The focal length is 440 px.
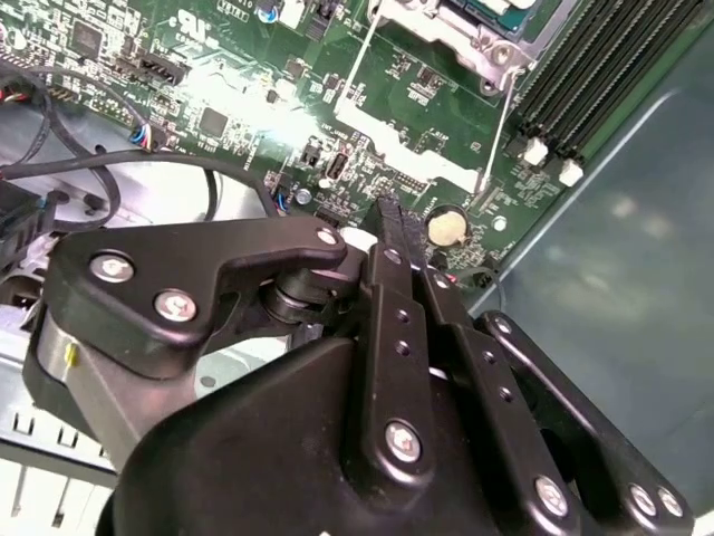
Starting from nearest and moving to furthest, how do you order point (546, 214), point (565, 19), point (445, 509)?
point (445, 509) → point (565, 19) → point (546, 214)

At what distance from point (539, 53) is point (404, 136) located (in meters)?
0.065

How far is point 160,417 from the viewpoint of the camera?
2.53 inches

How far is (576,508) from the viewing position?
67 mm

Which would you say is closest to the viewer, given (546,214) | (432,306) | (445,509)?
(445,509)

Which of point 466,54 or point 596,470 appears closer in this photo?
point 596,470

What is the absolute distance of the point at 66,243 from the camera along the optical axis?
7.0cm

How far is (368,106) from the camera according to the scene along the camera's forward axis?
0.646 ft

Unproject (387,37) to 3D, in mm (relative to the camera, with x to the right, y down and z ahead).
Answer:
(13, -94, 181)

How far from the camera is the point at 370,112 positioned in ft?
0.650

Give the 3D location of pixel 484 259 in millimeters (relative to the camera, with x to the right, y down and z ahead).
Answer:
(70, -3, 241)

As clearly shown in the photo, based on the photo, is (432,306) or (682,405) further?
(682,405)

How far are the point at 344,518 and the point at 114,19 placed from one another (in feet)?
0.672

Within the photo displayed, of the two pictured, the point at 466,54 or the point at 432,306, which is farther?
the point at 466,54

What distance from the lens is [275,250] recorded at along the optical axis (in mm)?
98

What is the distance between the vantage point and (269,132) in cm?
20.4

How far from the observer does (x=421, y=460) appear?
6.2 cm

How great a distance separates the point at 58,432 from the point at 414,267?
0.180 m

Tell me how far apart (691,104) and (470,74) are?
8.6cm

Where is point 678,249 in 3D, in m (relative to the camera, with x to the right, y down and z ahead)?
(0.150, -0.007, 0.202)

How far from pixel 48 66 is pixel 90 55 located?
0.066 feet

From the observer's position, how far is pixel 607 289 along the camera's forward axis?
0.220m
